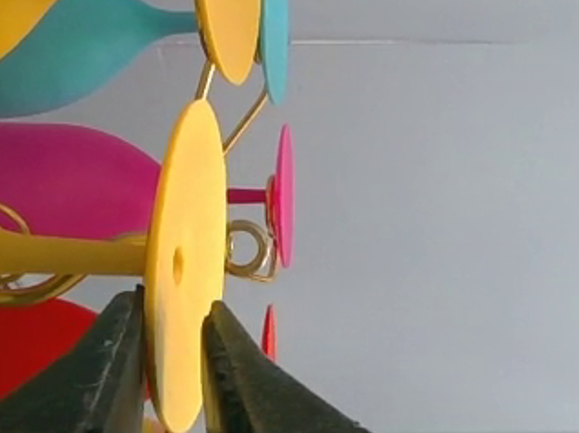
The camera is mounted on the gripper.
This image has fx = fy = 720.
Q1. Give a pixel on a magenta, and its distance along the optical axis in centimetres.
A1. (57, 179), 34.6 cm

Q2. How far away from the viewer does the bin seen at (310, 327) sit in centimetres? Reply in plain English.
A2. I can't spot any bin.

